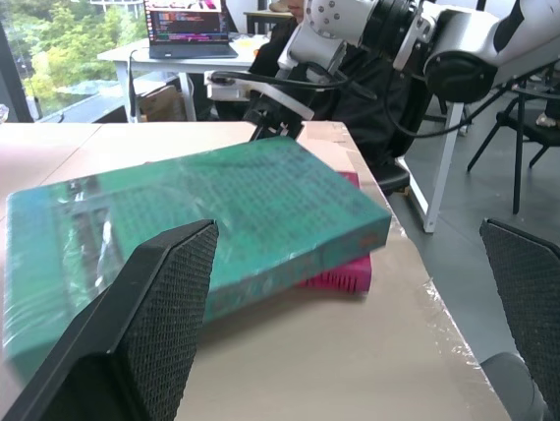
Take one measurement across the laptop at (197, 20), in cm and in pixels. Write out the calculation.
True size ≈ 27.9 cm
Edge pixels: (145, 22), (229, 20)
Size in the image = √((229 − 145)² + (22 − 20)²) = 84 px
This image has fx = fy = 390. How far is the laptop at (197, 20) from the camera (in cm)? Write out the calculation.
Distance = focal length × true size ÷ size in the image = 390 × 27.9 ÷ 84 = 129.5 cm
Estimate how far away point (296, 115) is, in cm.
39.9
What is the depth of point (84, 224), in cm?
25.5
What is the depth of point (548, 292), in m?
0.075
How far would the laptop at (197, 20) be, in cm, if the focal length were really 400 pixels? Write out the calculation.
Distance = focal length × true size ÷ size in the image = 400 × 27.9 ÷ 84 = 132.9 cm
